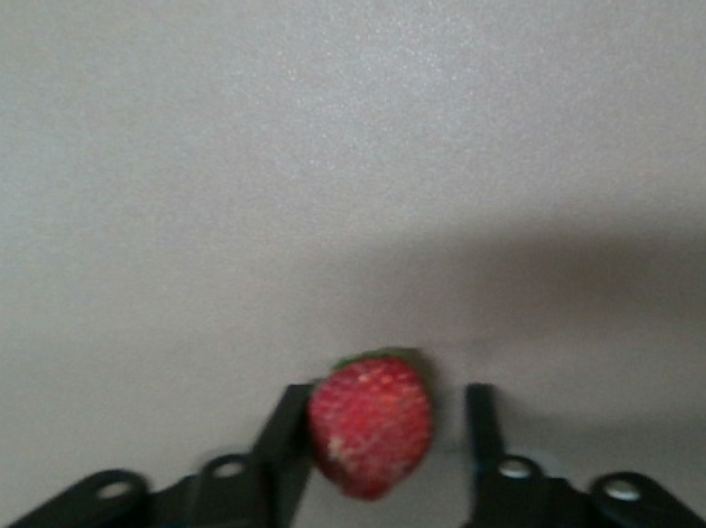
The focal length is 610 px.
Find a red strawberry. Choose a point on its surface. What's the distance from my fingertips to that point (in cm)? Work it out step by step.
Where the fingertips would meet: at (387, 420), depth: about 16.4 cm
Red strawberry: at (370, 410), depth: about 13.3 cm
Forward = object depth - fingertip depth = 13.3 - 16.4 = -3.1 cm
Right of the fingertips: about -0.2 cm
Down from the fingertips: about -1.4 cm
Distance = sqrt(forward^2 + right^2 + down^2) = sqrt((-3.1)^2 + (-0.2)^2 + (-1.4)^2) = 3.4 cm
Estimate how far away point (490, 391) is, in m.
0.15
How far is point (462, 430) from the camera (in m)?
0.15
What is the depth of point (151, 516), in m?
0.11
